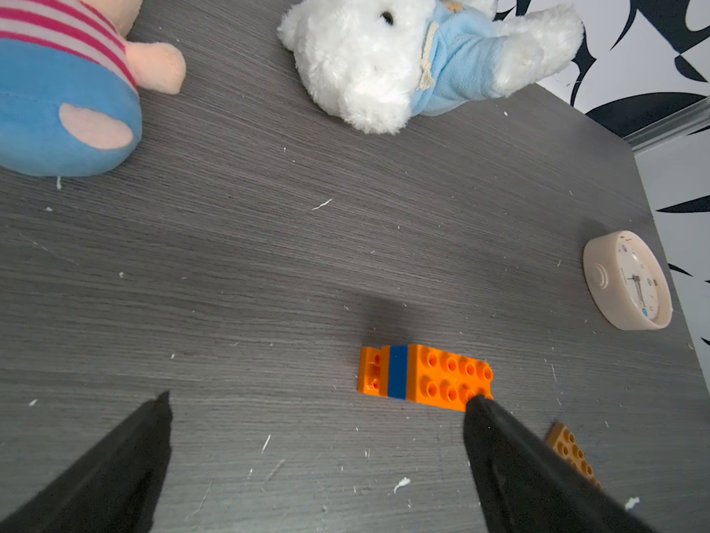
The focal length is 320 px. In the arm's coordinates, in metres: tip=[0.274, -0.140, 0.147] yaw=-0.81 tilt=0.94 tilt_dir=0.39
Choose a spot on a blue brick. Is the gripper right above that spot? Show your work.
Blue brick: at (397, 351)
Going straight down, the gripper lands at: (221, 398)
Offset right in the picture ≈ 0.104 m
Offset up in the picture ≈ 0.025 m
Picture right, in the arm's axes = (cos(yaw), sin(yaw)) = (cos(-0.81), sin(-0.81)) = (0.689, -0.724)
Picture up, in the arm's axes = (-sin(yaw), cos(yaw)) = (0.724, 0.689)
Move = offset right × picture right + offset up × picture up = 0.104 × (0.689, -0.724) + 0.025 × (0.724, 0.689) = (0.090, -0.058) m
New position = tip + move = (0.274, -0.140) + (0.090, -0.058) = (0.364, -0.198) m
Length of the move = √(0.090² + (-0.058)²) = 0.107 m
Lined up (within 0.02 m)? 0.107 ≥ 0.02, so no
